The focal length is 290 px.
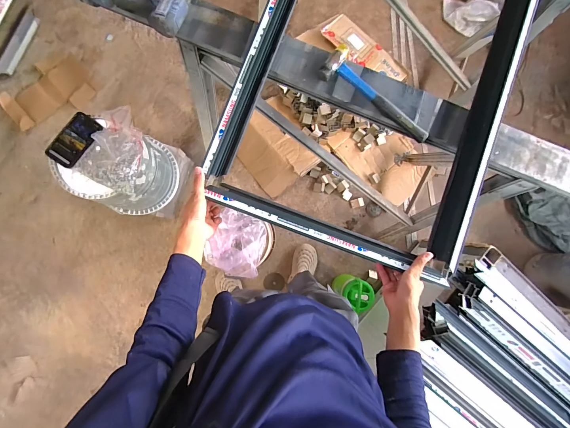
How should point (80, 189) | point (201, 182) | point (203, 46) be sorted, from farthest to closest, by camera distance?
point (80, 189)
point (203, 46)
point (201, 182)

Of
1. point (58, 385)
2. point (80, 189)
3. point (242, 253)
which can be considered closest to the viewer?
point (80, 189)

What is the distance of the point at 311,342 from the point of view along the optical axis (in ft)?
1.319

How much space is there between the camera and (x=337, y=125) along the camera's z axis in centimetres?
145.5

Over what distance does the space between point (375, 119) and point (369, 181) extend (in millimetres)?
770

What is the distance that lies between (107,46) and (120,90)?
24.2 cm

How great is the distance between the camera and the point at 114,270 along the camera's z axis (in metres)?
1.393

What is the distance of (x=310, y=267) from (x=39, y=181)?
1.380 meters

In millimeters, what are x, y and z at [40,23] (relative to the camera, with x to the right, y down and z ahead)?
(-1227, -955, 1446)

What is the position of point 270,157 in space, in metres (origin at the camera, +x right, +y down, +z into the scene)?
(-0.071, -0.267, 1.375)

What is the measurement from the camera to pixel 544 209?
4.417 ft

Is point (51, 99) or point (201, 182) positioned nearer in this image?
point (201, 182)

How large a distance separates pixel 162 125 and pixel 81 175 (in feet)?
2.303

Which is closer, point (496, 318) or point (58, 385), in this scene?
point (496, 318)

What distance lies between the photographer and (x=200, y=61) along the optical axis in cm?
75.9

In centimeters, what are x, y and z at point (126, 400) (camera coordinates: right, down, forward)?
(-15.7, 18.5, 28.6)

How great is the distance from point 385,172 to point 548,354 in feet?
3.017

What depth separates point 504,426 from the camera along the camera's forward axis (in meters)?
0.871

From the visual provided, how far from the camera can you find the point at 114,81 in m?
1.412

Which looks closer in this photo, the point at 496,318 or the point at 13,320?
the point at 496,318

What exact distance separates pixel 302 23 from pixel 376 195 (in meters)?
1.026

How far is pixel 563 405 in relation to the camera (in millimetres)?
878

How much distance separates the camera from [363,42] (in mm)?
1233
